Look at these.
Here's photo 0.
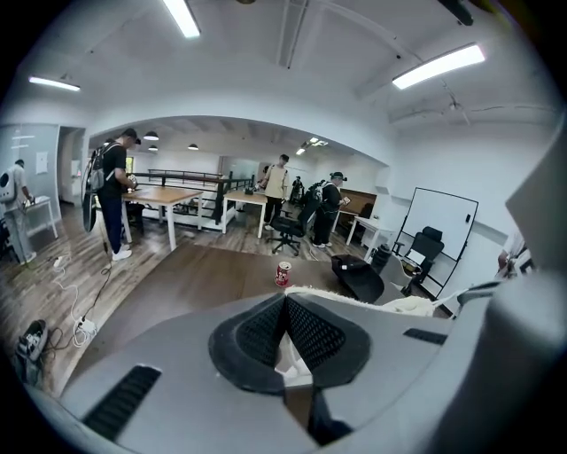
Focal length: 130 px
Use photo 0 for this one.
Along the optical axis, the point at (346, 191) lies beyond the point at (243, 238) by 1.98 m.
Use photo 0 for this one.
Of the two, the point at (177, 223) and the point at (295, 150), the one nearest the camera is the point at (177, 223).
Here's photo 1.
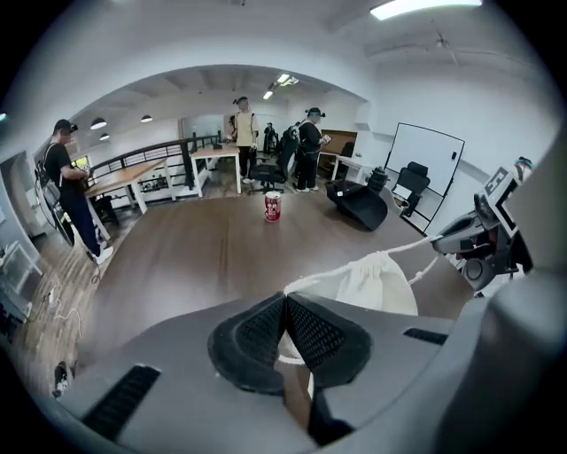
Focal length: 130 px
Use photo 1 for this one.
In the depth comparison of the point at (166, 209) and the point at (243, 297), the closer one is the point at (243, 297).
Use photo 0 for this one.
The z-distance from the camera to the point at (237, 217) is 3.19 m.
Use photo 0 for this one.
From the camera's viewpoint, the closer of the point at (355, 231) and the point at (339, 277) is the point at (339, 277).
